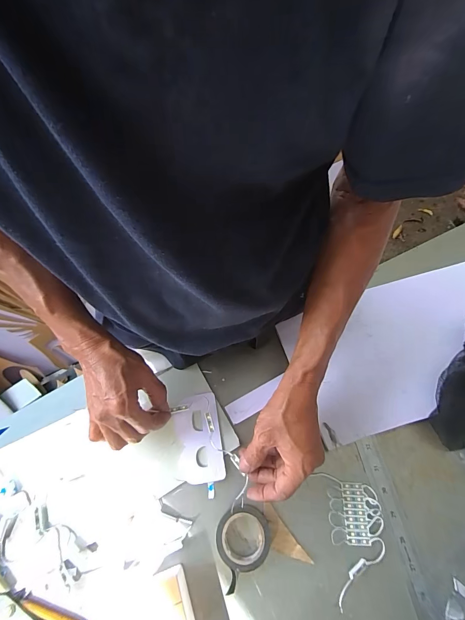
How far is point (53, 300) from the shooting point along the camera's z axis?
346 millimetres

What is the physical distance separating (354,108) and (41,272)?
330 mm

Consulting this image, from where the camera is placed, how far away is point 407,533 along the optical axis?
14.50 inches

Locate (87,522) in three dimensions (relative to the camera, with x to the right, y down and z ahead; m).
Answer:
(-0.174, 0.254, 0.379)

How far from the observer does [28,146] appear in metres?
0.186

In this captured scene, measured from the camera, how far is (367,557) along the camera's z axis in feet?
1.175

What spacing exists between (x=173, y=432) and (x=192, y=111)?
36.9 cm

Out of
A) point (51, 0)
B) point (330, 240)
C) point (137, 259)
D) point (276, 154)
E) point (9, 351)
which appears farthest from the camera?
point (9, 351)

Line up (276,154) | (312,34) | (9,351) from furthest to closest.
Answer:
(9,351), (276,154), (312,34)

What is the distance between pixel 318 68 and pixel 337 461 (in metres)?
0.412

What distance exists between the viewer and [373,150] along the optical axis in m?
0.245

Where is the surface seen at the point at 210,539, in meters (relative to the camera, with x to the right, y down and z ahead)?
(-0.026, 0.270, 0.372)

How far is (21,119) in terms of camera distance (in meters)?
0.176

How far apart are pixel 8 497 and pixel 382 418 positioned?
1.573 ft

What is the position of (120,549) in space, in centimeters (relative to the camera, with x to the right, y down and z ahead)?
(-13.0, 28.0, 36.9)

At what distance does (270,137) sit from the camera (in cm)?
21.8

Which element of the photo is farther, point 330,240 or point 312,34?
point 330,240

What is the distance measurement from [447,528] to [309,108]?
466 millimetres

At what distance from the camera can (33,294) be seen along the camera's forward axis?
0.344 metres

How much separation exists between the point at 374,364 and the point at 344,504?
0.608 ft

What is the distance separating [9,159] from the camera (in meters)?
0.186

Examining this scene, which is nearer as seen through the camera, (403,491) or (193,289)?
(193,289)

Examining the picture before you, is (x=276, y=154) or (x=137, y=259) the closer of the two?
(x=276, y=154)
